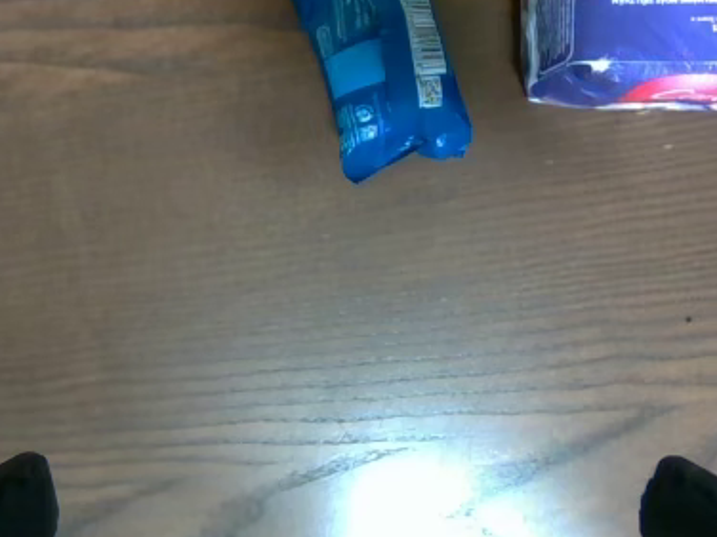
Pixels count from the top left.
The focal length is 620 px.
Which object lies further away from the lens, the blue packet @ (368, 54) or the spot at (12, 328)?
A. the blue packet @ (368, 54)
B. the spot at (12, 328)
B. the spot at (12, 328)

